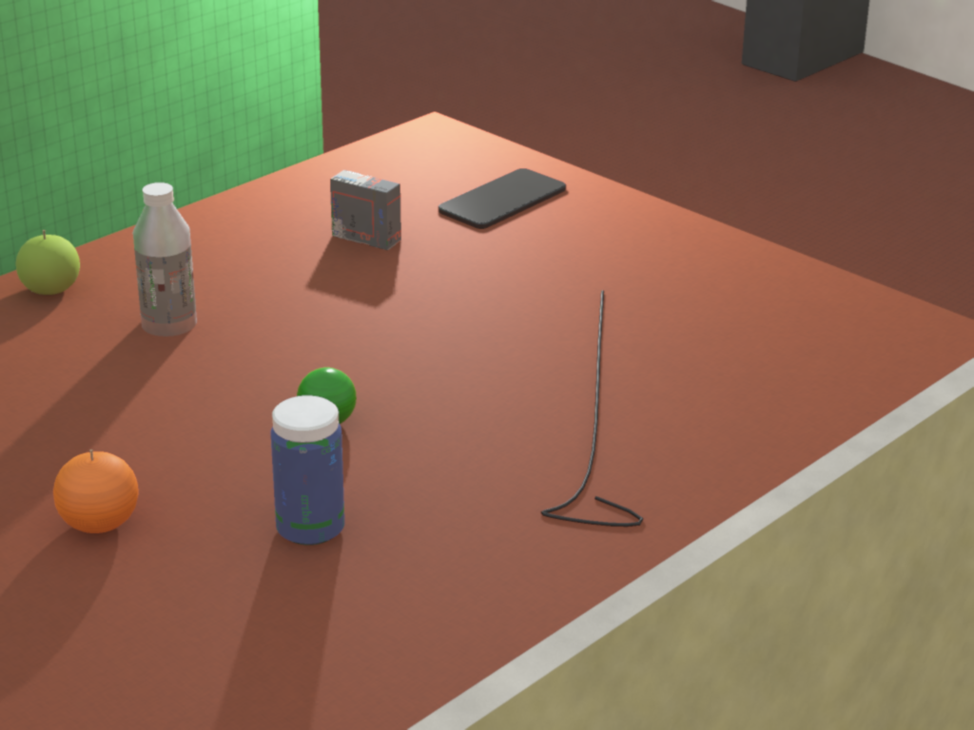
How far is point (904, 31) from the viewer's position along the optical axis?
14.253ft

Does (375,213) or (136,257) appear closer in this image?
(136,257)

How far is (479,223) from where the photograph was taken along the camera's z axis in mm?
2194

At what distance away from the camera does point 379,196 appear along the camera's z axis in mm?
2119

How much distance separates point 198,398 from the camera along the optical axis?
1861 mm

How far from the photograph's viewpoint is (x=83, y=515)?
162.5cm

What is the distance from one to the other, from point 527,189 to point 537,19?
244.9 cm

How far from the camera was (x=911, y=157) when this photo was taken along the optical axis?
12.878 feet

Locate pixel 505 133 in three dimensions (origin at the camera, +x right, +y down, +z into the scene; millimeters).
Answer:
(39, -492, 4017)

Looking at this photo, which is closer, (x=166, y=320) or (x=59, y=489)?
(x=59, y=489)

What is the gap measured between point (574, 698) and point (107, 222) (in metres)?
1.625

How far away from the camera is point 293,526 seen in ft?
5.357

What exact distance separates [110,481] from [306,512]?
17.1cm

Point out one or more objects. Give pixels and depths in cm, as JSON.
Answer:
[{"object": "bottle", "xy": [164, 265], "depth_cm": 192.9}, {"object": "jar", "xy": [307, 470], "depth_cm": 160.1}]

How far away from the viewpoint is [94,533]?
1660 mm

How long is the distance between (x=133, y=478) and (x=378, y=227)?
1.907 feet

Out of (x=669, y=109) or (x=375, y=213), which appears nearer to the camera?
(x=375, y=213)

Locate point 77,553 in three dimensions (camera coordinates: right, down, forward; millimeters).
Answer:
(-354, 163, 1634)
